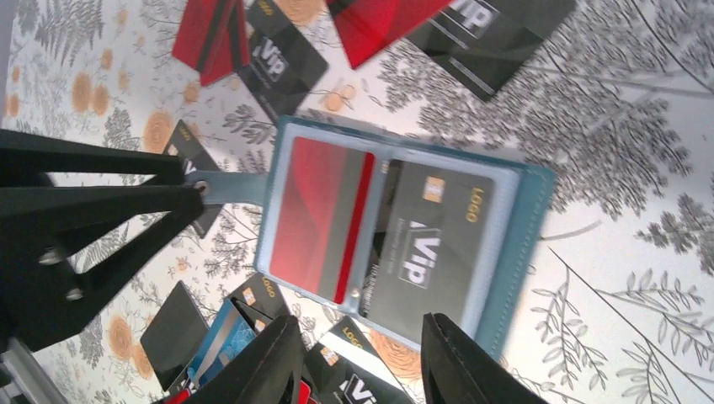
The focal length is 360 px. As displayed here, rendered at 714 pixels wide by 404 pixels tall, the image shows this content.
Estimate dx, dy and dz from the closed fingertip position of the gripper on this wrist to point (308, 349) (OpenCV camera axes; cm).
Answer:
(-3.3, 5.7, 13.1)

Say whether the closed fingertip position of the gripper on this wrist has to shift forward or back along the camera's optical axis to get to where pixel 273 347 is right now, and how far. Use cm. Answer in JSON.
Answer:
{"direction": "back", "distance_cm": 2.2}

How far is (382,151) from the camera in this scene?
0.613ft

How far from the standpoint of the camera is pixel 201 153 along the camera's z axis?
27.6cm

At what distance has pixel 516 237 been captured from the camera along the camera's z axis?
0.157m

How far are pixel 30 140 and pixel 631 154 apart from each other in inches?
10.17

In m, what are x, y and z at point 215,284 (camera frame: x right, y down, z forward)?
(-0.107, 0.059, 0.269)

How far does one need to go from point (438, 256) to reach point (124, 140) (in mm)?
312

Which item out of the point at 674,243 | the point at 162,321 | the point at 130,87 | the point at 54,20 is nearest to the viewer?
the point at 674,243

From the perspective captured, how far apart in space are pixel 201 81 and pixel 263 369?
0.865 ft

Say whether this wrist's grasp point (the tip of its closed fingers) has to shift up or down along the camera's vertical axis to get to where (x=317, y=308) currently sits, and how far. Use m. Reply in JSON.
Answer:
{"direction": "down", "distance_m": 0.030}

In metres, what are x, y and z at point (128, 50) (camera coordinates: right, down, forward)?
(-0.210, -0.141, 0.326)

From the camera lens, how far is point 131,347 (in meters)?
0.328

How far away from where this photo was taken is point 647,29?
0.464ft

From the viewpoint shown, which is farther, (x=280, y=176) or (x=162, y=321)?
(x=162, y=321)

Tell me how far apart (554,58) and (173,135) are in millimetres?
273

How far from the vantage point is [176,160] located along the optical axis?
192 millimetres

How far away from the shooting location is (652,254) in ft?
0.462

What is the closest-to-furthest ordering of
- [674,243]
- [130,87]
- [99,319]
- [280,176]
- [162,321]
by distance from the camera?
[674,243], [280,176], [162,321], [130,87], [99,319]

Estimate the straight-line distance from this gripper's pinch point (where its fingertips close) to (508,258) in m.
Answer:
0.090

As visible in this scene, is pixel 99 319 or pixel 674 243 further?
pixel 99 319

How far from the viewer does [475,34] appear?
0.174m

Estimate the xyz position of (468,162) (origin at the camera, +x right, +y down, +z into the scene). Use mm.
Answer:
(50, -20, 163)

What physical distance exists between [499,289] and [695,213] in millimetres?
77

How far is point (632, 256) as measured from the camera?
0.144m

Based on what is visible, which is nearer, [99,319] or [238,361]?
[238,361]

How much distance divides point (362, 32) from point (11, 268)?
192 millimetres
